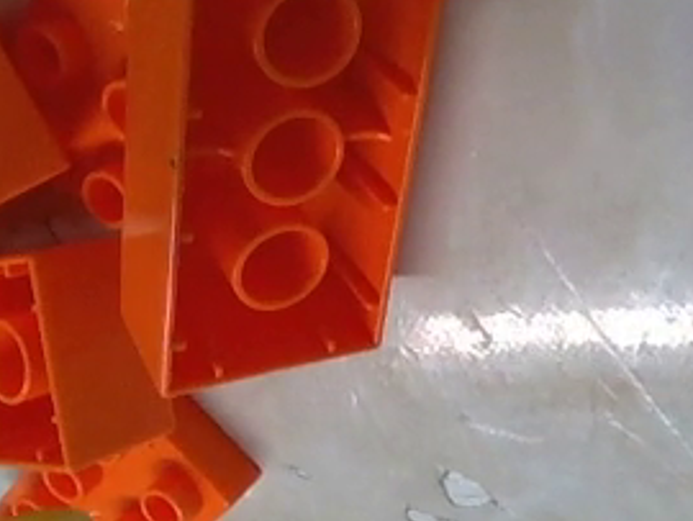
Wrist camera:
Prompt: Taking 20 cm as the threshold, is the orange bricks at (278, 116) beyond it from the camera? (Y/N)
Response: N

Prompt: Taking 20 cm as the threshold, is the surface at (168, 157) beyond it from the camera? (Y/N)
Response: N

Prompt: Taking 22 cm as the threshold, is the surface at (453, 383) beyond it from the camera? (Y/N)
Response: N

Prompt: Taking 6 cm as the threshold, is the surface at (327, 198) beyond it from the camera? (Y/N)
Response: Y

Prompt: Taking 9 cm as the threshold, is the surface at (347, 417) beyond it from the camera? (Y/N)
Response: Y

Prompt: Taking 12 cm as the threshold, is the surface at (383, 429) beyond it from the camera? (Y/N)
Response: Y

